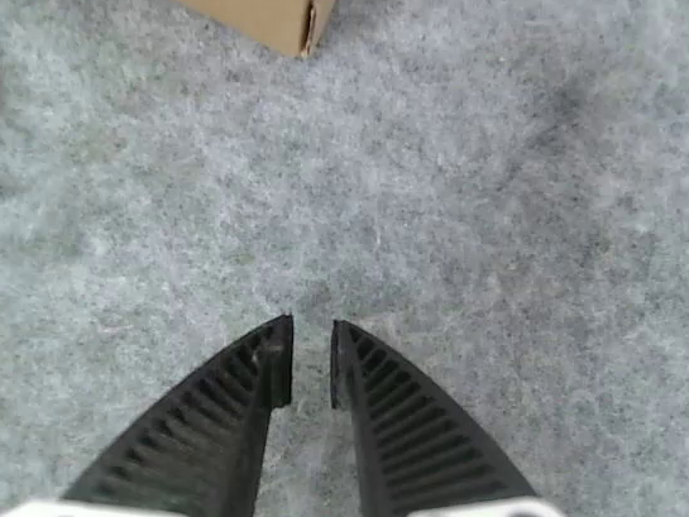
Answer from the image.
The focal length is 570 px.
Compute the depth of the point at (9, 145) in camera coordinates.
About 14.4 cm.
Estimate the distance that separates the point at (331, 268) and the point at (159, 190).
About 4.8 cm.
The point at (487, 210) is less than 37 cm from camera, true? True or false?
True.
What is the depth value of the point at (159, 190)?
About 14.5 cm.
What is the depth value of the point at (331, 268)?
About 14.7 cm.
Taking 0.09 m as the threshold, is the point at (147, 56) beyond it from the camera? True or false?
True.
